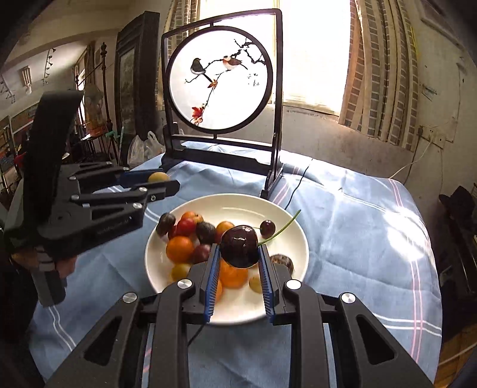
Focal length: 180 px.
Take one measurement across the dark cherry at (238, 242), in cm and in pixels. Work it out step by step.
True span ≈ 3.0 cm
Opposite edges: (237, 226), (240, 268)
Span in the image = √((240 - 237)² + (268 - 226)²) = 42 px
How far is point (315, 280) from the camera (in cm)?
25.0
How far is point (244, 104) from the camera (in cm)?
39.4
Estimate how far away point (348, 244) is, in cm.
30.2
